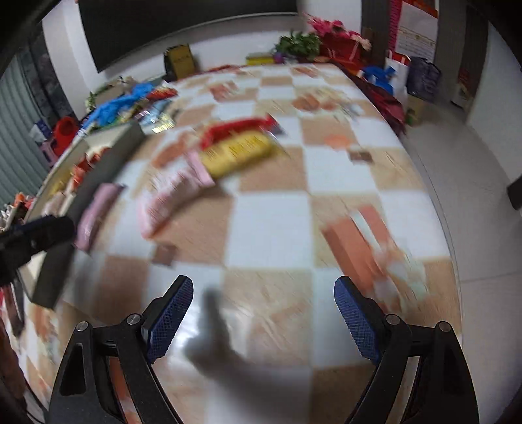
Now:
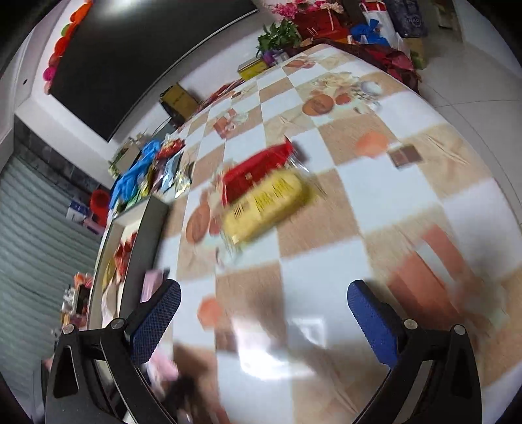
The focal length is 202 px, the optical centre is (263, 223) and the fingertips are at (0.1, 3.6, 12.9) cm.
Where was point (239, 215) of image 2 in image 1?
[212, 155]
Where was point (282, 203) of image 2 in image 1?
[253, 152]
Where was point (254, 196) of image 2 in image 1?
[228, 144]
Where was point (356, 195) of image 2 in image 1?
[313, 167]
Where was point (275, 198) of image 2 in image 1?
[249, 147]
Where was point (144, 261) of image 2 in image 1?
[102, 176]
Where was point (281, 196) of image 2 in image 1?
[254, 148]
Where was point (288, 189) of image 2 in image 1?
[262, 145]
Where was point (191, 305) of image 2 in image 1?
[139, 216]
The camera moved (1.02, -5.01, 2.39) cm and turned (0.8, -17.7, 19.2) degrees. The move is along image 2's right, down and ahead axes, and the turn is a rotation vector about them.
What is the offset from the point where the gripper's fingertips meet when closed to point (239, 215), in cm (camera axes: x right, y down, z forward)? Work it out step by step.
In image 1: (212, 155)
Lens distortion: too large to triangulate
Depth ≈ 16.8 cm
Right of the camera = (x − centre x) × depth ÷ focal length = (239 − 263) × 16.8 ÷ 202 = -2.0 cm
Down from the camera = (y − centre y) × depth ÷ focal length = (215 − 223) × 16.8 ÷ 202 = -0.7 cm
Offset = (right, down, depth) − fingertips = (-2.0, -0.7, 16.8) − (0.1, 3.6, 12.9) = (-2.1, -4.3, 3.9) cm
Would closing now pinch that exact spot? no
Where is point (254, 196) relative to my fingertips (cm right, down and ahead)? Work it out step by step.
In image 1: (228, 144)
Lens distortion: too large to triangulate
Depth ≈ 16.9 cm
Right of the camera = (x − centre x) × depth ÷ focal length = (254 − 263) × 16.9 ÷ 202 = -0.8 cm
Down from the camera = (y − centre y) × depth ÷ focal length = (196 − 223) × 16.9 ÷ 202 = -2.3 cm
Offset = (right, down, depth) − fingertips = (-0.8, -2.3, 16.9) − (0.1, 3.6, 12.9) = (-0.9, -5.9, 4.0) cm
Would closing now pinch that exact spot? no
